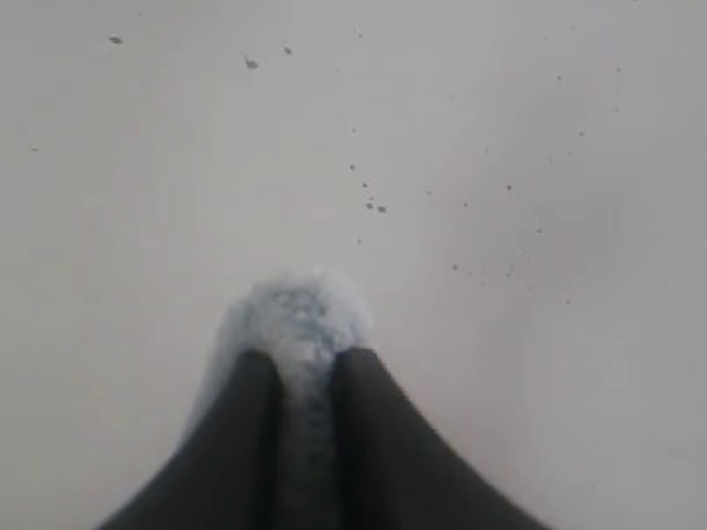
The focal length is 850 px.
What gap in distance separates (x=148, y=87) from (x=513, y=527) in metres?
0.569

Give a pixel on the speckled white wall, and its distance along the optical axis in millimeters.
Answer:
(13, 106), 600 millimeters

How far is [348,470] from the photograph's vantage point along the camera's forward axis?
97mm

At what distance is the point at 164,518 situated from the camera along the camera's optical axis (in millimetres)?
74

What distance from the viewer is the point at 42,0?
576 millimetres

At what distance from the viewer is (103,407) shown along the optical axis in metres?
0.682

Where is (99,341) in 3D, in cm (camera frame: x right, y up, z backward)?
(-19.9, -6.0, -66.4)

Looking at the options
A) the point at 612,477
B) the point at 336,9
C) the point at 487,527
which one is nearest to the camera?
the point at 487,527

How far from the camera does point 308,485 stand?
125 millimetres

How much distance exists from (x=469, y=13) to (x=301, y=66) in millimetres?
123

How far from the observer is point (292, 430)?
0.127 m

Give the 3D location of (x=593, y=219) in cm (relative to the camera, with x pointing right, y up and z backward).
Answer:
(17.9, 3.4, -65.2)

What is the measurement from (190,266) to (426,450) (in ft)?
1.883

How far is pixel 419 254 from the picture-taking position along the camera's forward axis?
2.150 feet

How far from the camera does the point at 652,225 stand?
654 millimetres

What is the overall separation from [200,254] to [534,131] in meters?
0.264

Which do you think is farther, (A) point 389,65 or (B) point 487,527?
(A) point 389,65

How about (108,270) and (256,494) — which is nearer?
(256,494)

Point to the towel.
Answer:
(299, 313)
